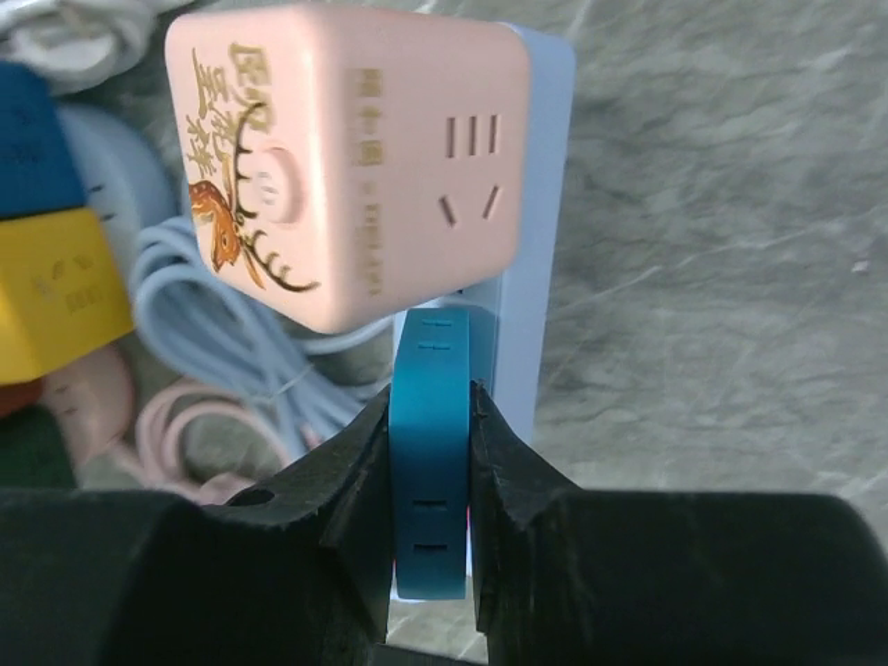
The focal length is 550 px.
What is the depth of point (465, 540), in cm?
11.8
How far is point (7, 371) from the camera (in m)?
0.207
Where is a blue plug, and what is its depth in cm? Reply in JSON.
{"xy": [430, 487], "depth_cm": 11.5}
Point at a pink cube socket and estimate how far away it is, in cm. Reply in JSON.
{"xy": [347, 167], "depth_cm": 9.1}
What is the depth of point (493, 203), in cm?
11.8
